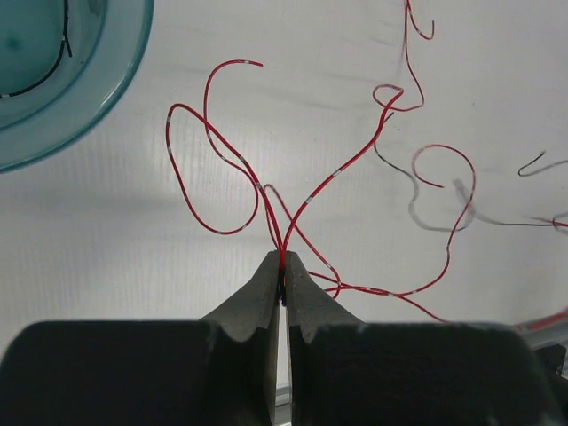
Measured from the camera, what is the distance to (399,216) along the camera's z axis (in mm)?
321

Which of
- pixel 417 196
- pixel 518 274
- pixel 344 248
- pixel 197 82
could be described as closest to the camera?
pixel 197 82

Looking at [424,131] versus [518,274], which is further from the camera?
[518,274]

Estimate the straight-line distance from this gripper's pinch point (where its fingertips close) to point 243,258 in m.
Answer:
0.118

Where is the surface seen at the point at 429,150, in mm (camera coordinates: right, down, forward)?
(143, -66, 322)

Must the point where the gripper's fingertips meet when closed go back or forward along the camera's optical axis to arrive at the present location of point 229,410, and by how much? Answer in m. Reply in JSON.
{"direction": "back", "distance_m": 0.106}

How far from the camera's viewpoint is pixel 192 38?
220 millimetres

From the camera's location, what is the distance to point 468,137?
0.341 metres

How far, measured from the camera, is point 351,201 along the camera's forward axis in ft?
0.970

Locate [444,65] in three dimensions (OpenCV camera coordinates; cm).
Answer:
(15.4, -14.1, 31.0)

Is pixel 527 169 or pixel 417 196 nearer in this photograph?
pixel 417 196

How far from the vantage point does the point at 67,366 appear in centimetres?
3.1

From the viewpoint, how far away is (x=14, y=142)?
0.418 feet

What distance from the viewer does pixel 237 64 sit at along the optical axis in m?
0.234

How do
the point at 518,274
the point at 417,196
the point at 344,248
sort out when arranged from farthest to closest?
1. the point at 518,274
2. the point at 417,196
3. the point at 344,248

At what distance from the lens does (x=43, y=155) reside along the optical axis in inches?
5.20

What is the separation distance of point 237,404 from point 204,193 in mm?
203

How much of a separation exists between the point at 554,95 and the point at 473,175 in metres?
0.156

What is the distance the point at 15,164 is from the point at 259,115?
15.5cm

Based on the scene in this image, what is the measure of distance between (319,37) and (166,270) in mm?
202

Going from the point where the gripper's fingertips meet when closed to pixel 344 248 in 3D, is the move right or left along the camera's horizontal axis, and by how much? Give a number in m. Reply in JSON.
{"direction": "right", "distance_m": 0.061}

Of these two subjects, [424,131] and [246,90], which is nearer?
[246,90]

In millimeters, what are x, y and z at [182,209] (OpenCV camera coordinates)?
(-64, -7, 238)

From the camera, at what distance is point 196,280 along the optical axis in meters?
0.252

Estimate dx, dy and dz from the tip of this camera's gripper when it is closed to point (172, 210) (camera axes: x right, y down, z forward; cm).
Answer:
(-6.8, -2.4, 8.6)

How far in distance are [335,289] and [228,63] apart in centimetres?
20.1

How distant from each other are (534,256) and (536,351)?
0.511ft
